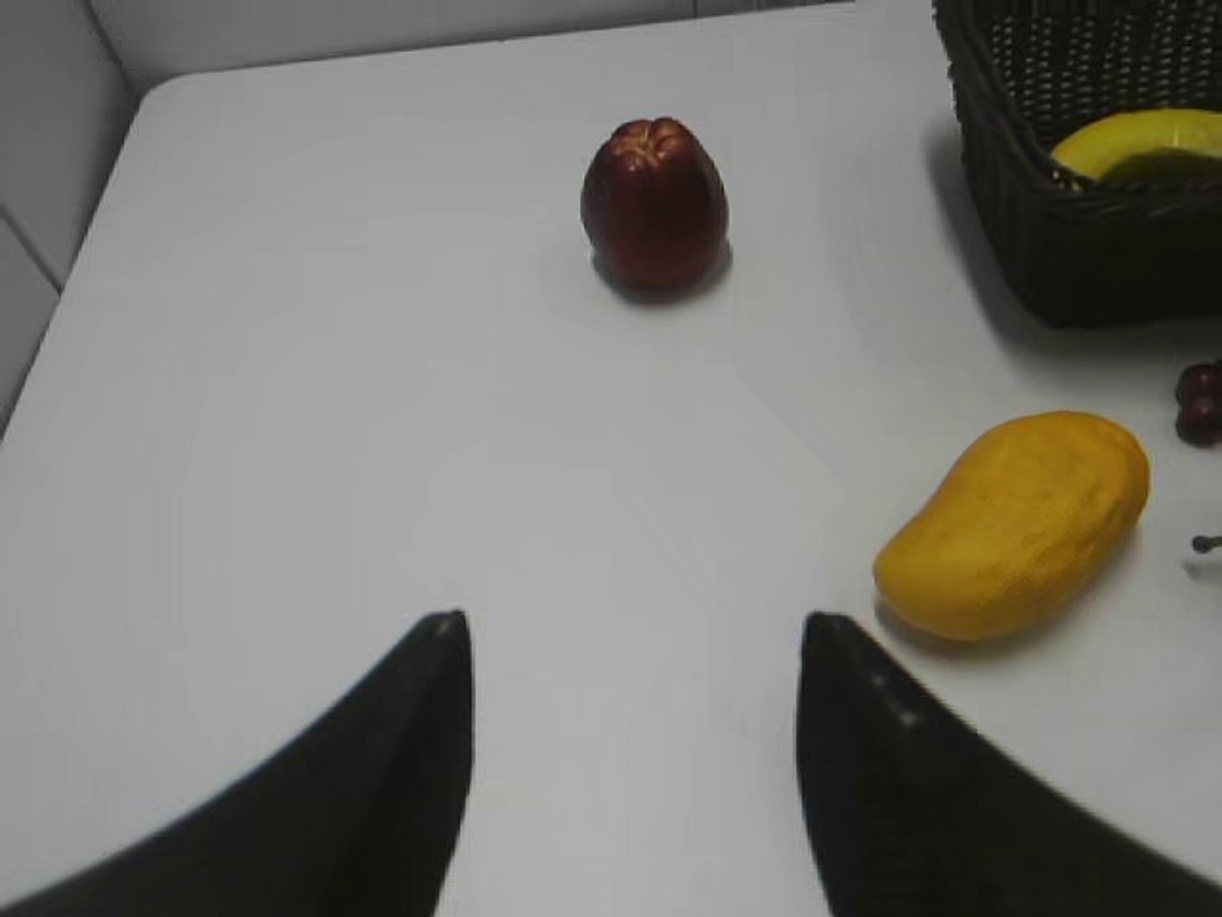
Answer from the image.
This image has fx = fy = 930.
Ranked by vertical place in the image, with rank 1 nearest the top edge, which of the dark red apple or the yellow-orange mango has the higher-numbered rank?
The yellow-orange mango
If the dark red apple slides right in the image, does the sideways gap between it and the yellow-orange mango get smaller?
Yes
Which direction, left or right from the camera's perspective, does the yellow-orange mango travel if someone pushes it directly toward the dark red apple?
Left
